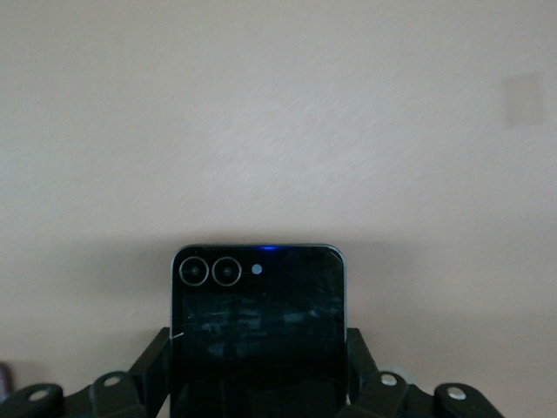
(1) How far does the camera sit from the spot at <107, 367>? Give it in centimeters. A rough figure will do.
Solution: 19
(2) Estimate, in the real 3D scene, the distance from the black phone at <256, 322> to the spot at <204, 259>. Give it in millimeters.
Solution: 34
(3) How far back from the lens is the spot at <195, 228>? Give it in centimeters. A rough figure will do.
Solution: 19
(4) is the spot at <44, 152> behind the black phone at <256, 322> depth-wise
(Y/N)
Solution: Y
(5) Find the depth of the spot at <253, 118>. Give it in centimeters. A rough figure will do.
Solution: 18
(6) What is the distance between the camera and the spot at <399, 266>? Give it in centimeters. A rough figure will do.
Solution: 19
